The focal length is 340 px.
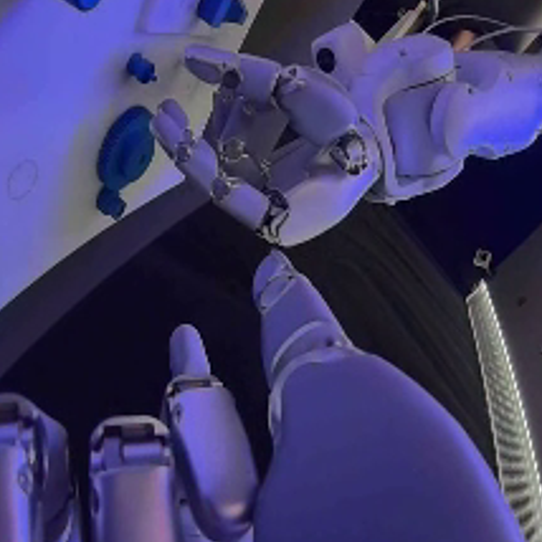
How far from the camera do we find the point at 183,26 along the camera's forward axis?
0.244 m

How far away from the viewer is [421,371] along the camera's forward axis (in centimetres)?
162.6

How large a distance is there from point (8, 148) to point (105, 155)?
0.296 feet

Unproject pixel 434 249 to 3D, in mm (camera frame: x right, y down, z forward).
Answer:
(1506, -222, 3014)

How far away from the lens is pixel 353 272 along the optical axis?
166.1 cm

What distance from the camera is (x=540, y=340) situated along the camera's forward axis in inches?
83.47

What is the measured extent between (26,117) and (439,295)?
9.168 feet

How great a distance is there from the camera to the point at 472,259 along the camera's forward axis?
3.002 metres

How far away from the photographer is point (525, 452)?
171.5 centimetres

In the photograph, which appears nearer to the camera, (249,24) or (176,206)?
(249,24)

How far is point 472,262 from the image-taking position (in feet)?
9.876

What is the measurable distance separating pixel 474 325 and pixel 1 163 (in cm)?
339.6

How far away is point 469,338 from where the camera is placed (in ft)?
8.701

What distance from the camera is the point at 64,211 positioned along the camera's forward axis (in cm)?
24.7

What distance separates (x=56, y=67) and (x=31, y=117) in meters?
0.027

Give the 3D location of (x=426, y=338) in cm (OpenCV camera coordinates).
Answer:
(93.4, 28.7, 190.6)

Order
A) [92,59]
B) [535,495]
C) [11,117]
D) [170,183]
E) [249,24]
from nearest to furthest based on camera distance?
[11,117] → [92,59] → [249,24] → [170,183] → [535,495]

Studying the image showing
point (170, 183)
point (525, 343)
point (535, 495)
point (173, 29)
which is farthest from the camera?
point (525, 343)

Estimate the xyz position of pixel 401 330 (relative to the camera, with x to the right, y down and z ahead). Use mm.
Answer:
(684, 228, 1704)

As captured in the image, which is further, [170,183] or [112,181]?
[170,183]

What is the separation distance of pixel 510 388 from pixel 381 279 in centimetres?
137.7

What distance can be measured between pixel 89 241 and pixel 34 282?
0.230 feet

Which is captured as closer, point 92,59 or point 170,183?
point 92,59
